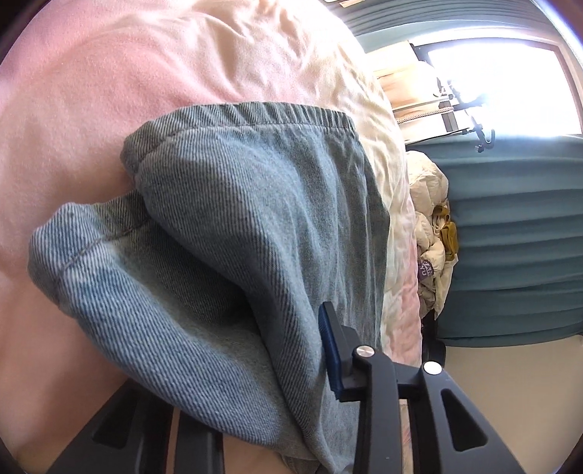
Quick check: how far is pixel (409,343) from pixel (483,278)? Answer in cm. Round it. 126 cm
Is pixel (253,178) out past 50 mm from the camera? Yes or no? Yes
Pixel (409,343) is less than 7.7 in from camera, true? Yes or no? No
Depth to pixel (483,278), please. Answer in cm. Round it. 117 cm
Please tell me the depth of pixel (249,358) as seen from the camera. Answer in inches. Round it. 3 in
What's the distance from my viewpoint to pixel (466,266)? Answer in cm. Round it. 123 cm
